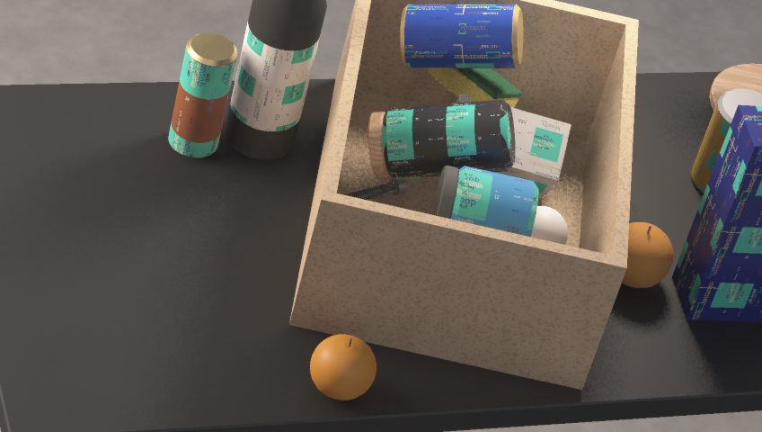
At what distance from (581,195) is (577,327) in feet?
0.995

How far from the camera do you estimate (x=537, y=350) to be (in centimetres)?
255.8

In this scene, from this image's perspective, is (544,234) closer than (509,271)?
No

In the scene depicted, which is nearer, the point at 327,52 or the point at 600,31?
the point at 600,31

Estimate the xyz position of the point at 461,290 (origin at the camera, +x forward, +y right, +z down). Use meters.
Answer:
(2.516, 0.078, 0.072)

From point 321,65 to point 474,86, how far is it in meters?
1.340

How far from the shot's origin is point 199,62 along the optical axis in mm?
2636

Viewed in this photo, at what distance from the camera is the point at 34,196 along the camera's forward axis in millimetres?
2631

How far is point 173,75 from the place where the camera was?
395.1 centimetres

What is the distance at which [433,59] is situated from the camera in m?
2.688

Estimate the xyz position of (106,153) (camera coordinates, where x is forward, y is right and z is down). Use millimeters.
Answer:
(2702, -287, -65)

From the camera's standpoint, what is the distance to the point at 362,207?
8.077ft

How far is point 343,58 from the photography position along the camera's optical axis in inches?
108.05

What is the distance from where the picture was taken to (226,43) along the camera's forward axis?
2.661 metres

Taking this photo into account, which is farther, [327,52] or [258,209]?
[327,52]

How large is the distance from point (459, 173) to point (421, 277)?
0.424 ft

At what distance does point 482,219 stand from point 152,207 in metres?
0.349
